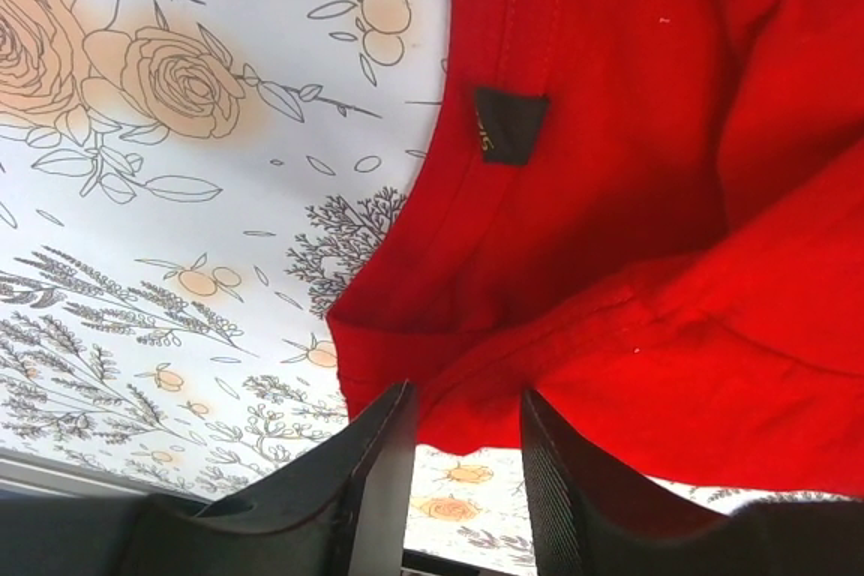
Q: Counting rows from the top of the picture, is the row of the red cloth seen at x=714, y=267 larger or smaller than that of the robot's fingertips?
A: smaller
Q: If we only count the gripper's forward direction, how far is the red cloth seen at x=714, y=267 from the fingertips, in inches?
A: 0.9 inches
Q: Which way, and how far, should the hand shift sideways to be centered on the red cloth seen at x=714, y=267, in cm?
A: 6.2 centimeters to the right
